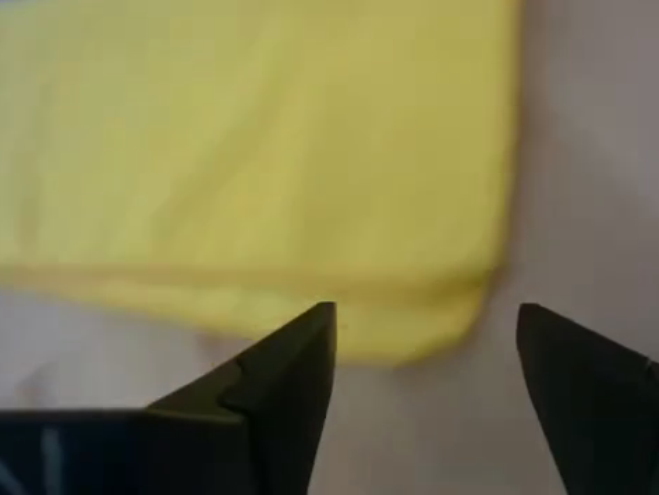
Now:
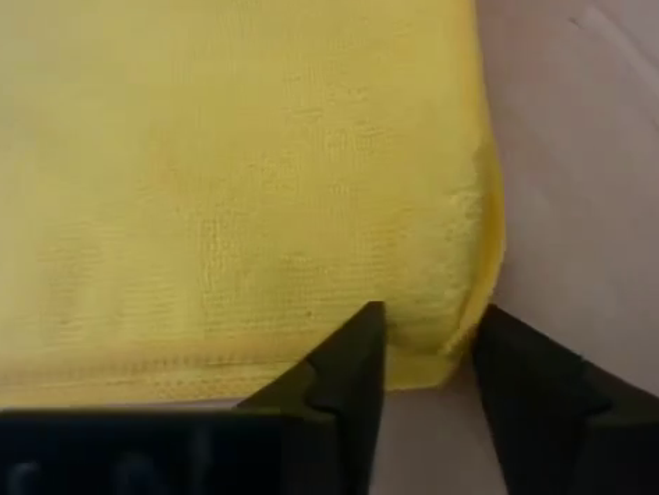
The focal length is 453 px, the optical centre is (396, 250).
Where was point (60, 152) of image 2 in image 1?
[353, 28]
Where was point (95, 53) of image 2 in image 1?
out of view
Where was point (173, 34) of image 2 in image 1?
out of view
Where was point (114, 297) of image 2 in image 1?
[424, 117]
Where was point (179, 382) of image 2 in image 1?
[495, 166]
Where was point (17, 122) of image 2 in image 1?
[313, 15]
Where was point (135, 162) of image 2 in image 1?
[419, 22]
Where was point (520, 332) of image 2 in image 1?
on the gripper
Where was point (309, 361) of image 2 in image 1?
on the gripper
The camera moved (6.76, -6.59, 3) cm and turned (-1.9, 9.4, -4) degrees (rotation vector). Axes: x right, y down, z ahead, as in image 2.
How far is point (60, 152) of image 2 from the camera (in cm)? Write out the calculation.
Same point in image 1: (353, 28)
Lens distortion: small
Without the rotation = (353, 28) rotated by (1.9, -9.4, 4) degrees = (292, -3)
Disparity in x = 292 − 60 = 232 px
Pixels from centre = 292 − 396 = -104 px
Depth = (focal length × move right − pixels from centre × move ahead) / disparity = (453 × 6.76 − (-104) × 3) / 232 = (3062.28 − (-312)) / 232 = 3374.28 / 232 = 14.5 cm
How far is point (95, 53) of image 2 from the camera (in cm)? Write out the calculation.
Same point in image 1: out of view, so can't triangulate
Depth by eye ≈ 15.1 cm
